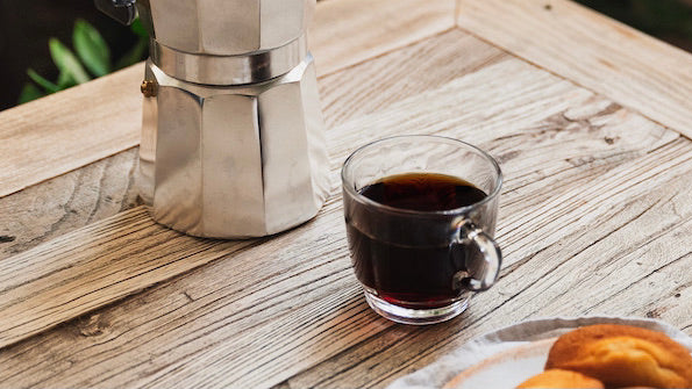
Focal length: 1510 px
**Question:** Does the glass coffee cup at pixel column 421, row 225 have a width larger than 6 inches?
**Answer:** No

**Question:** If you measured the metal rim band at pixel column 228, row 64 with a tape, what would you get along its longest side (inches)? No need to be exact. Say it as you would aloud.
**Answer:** Three inches

